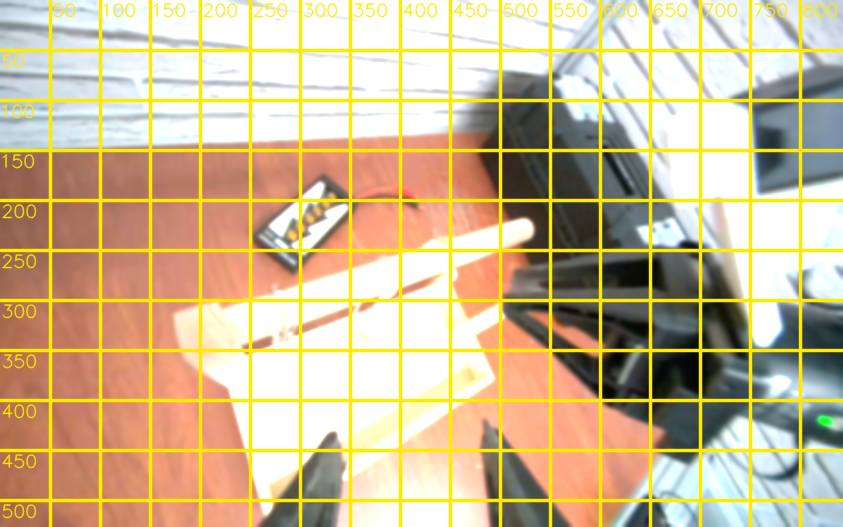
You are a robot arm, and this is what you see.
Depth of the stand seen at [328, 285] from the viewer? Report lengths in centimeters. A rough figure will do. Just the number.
16
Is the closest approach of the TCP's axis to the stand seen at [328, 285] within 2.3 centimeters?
nope
